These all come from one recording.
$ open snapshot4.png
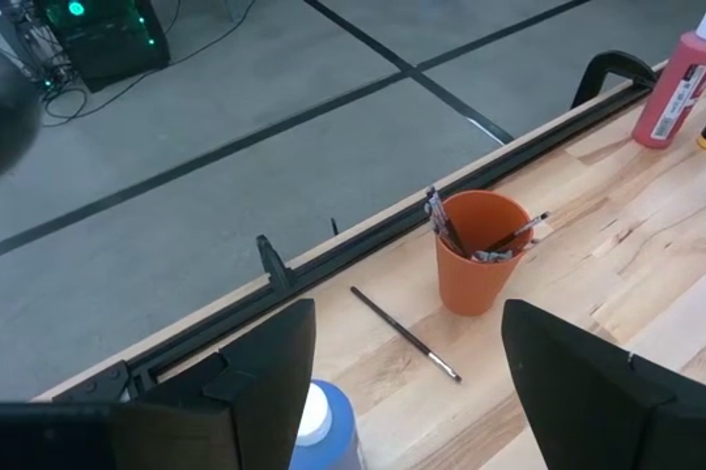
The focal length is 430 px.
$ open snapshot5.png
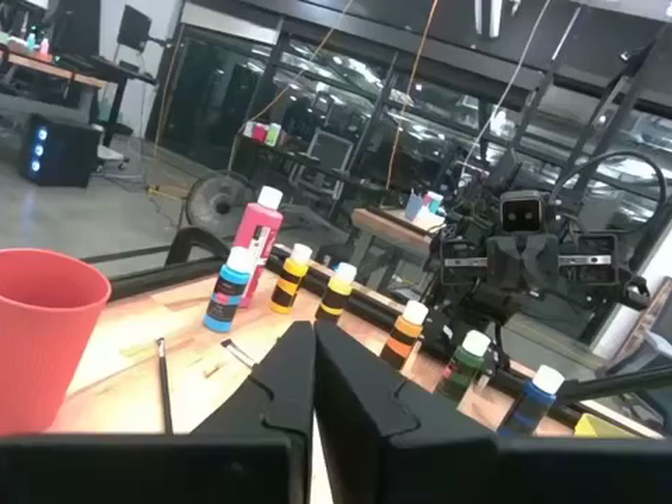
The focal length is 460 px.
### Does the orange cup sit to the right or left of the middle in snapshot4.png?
right

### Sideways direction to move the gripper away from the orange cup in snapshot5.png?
right

